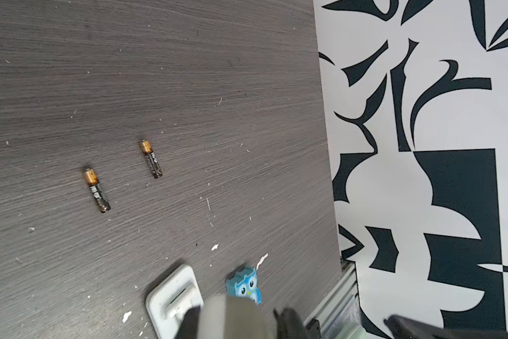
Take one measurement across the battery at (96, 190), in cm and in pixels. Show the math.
Actual size: about 4.5 cm
Edge pixels: (85, 167), (107, 211)
Size in the image = sqrt((107 - 85)^2 + (211 - 167)^2) = 49 px
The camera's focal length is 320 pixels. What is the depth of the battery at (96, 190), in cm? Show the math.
Depth = focal length * actual size / size in the image = 320 * 4.5 / 49 = 29.4 cm
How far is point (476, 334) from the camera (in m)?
0.135
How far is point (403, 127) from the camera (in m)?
0.668
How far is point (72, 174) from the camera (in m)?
0.299
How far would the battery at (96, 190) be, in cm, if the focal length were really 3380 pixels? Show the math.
Depth = focal length * actual size / size in the image = 3380 * 4.5 / 49 = 310.4 cm
